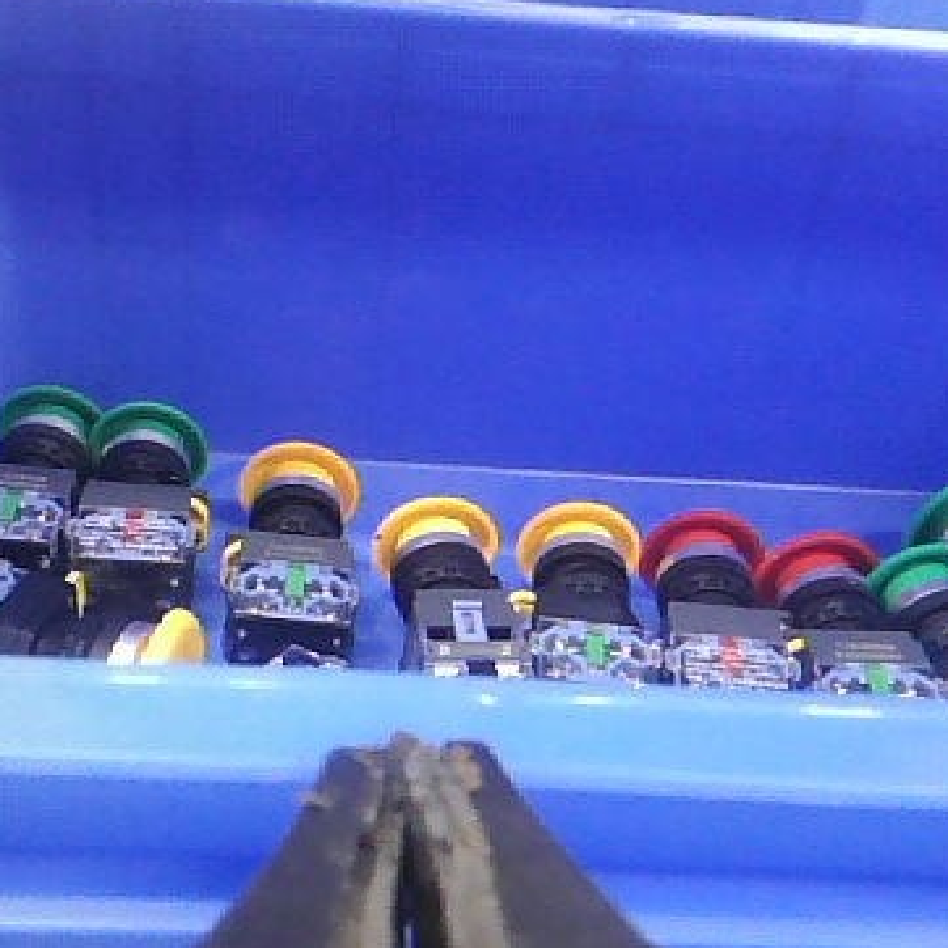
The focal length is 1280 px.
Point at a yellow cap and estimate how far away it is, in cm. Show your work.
Position in the image: (569, 517)
Edge pixels: (516, 539), (636, 533)
Size in pixels = sqrt((636 - 516)^2 + (539 - 533)^2) = 120 px
Real size: about 3.7 cm
Distance = focal length * real size / size in pixels = 1280 * 3.7 / 120 = 39.5 cm
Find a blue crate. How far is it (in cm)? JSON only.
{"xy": [792, 273], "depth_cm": 43.8}
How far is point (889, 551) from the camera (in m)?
0.45
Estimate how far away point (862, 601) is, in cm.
38.1
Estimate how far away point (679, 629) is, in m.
0.36
